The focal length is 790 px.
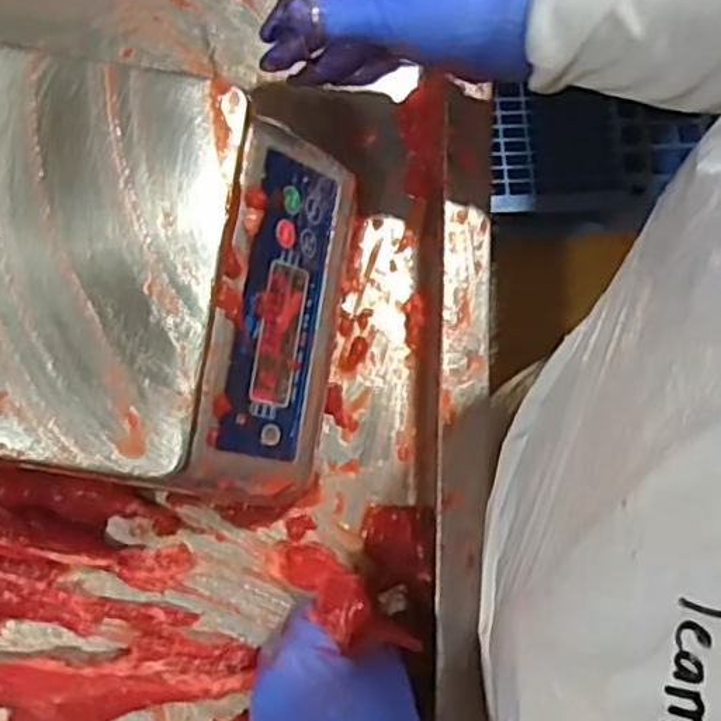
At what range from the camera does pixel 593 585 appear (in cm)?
22.6

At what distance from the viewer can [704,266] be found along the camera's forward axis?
0.24 metres

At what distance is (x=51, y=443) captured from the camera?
15.82 inches

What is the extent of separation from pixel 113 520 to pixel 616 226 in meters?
1.02

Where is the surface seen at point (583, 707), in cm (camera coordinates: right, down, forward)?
(5.9, 9.1, 21.6)

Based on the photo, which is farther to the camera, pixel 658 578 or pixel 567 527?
pixel 567 527

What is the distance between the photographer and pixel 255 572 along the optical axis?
521mm

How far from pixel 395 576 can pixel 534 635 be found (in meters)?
0.28

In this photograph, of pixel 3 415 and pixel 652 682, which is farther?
pixel 3 415

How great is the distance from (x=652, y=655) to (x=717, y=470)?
4.8 cm

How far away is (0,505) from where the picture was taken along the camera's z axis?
1.631ft

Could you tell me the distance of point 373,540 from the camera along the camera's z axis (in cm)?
52.7

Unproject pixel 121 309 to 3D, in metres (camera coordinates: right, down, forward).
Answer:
(-0.127, -0.027, 0.412)

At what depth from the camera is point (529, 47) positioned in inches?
16.95

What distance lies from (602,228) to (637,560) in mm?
1188

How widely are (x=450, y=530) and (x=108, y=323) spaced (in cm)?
24.0

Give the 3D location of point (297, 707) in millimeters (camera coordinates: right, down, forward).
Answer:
(-33, 176, 411)

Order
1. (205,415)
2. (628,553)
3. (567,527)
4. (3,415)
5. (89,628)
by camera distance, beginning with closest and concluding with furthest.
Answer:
(628,553) → (567,527) → (3,415) → (205,415) → (89,628)

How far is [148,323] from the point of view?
0.41 meters

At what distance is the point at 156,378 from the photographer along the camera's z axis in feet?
1.35

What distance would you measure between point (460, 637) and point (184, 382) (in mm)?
224

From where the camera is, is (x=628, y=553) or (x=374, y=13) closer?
(x=628, y=553)

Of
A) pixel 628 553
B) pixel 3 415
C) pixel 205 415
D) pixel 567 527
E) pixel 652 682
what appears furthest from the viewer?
pixel 205 415
